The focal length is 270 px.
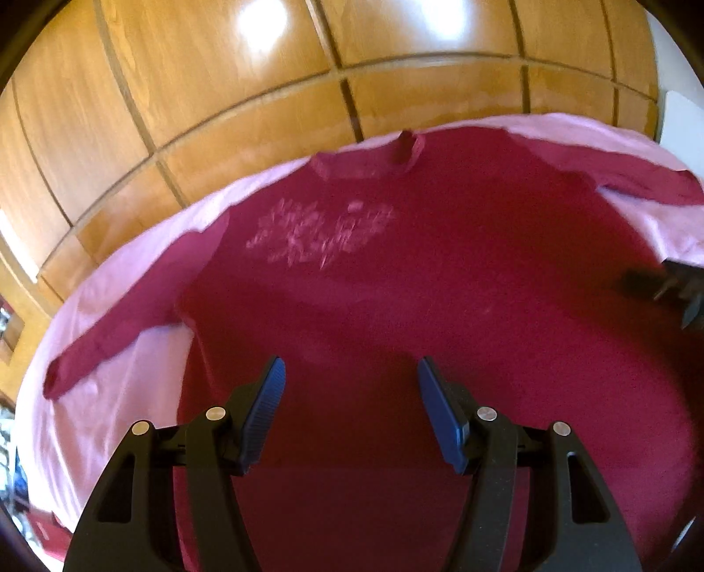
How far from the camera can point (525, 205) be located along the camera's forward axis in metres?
0.187

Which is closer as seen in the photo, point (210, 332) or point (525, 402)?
point (525, 402)

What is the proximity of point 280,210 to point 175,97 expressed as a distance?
1.208ft

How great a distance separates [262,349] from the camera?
0.151 meters

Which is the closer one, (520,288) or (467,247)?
(520,288)

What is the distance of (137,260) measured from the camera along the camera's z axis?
1.161ft

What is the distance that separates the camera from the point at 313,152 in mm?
457

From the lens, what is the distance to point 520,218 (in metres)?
0.178

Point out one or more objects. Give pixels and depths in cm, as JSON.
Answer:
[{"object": "dark crimson sweater", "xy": [395, 286], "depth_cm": 16.1}]

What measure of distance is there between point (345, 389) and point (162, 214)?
0.596 m

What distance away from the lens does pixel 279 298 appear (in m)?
0.180

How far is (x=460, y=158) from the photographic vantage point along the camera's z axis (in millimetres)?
255

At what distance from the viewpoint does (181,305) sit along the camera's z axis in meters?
0.205

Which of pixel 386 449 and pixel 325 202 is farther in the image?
pixel 325 202

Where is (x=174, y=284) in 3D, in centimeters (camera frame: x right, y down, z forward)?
(-18.0, -1.0, 23.4)

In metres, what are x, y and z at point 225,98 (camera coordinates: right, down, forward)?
(-0.221, -0.344, 0.348)

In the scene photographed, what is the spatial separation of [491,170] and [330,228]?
17.7 cm

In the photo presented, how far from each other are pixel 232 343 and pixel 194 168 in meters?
0.458
